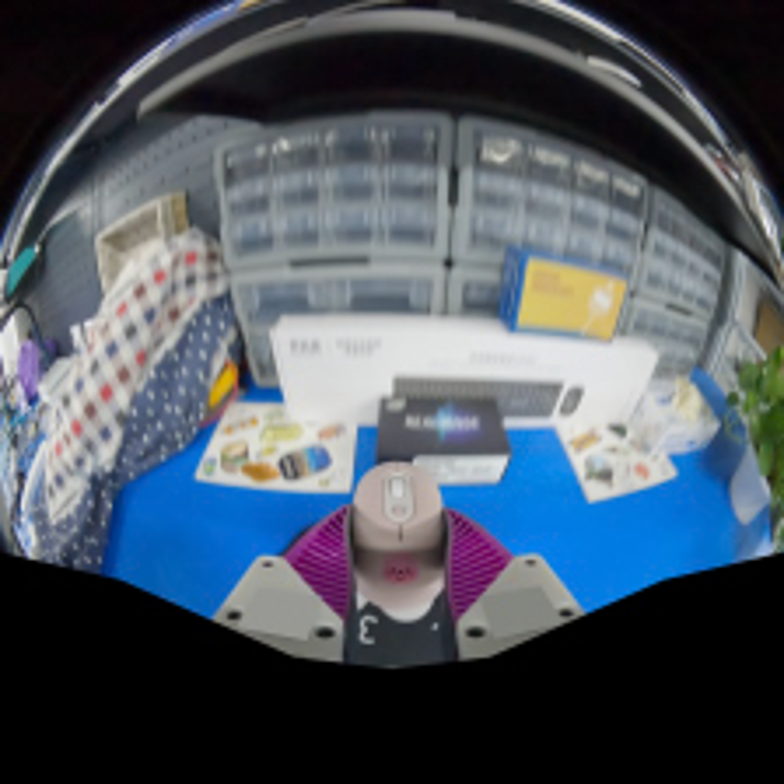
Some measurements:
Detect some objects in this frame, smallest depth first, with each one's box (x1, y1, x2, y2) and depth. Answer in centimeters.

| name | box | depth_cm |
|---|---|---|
| clear plastic drawer cabinet | [452, 119, 648, 276] | 26.9 |
| clear plastic drawer cabinet | [217, 112, 452, 270] | 28.4 |
| yellow and blue box | [500, 248, 626, 340] | 28.5 |
| black box | [378, 399, 511, 486] | 31.7 |
| sticker sheet | [560, 424, 676, 504] | 34.0 |
| clear plastic drawer cabinet | [448, 266, 500, 318] | 35.1 |
| white keyboard box | [273, 315, 658, 427] | 35.4 |
| clear plastic drawer cabinet | [231, 259, 444, 385] | 37.0 |
| sticker sheet | [196, 402, 357, 494] | 37.6 |

